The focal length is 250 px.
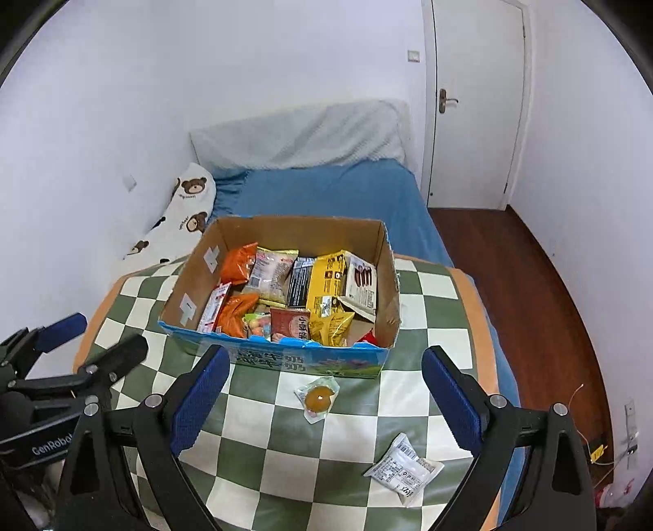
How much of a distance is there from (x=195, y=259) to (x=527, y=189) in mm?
2240

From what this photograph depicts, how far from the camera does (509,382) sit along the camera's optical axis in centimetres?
33.5

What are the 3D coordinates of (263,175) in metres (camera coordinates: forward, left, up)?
(1.581, 0.409, 0.675)

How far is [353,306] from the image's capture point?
416 millimetres

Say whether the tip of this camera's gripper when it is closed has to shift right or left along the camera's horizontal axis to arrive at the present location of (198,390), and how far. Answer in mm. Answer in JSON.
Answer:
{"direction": "left", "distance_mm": 48}

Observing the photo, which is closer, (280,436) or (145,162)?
(280,436)

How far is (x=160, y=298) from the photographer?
471mm

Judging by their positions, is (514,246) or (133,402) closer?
(133,402)

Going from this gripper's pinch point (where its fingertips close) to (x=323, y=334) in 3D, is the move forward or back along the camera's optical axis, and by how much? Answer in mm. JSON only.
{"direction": "forward", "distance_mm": 231}

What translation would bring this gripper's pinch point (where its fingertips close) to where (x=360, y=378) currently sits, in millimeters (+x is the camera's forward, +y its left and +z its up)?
(241, -55, -123)

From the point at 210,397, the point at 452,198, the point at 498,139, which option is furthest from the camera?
the point at 452,198

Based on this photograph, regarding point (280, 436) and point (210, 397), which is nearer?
point (210, 397)

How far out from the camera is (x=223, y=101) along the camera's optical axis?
134.6cm

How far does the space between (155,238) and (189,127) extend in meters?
0.99

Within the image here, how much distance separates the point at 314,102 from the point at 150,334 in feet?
5.31

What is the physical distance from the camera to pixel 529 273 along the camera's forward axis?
1.38 metres

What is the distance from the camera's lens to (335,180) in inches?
56.67

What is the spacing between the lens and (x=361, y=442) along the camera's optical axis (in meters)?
0.31

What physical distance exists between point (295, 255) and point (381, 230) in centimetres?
17.6

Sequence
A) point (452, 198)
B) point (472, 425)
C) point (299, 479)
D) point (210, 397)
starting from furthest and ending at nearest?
point (452, 198) > point (299, 479) > point (210, 397) > point (472, 425)

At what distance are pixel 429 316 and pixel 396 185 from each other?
3.603ft

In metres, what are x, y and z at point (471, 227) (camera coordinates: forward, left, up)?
(1.732, -1.152, 0.385)

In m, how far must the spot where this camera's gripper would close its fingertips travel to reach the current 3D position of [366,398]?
0.27

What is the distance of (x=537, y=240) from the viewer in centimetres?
146.5

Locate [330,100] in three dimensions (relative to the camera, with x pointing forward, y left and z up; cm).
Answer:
(137.1, -4.0, 115.1)

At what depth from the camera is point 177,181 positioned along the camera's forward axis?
4.680 feet

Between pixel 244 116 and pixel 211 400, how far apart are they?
186.5 centimetres
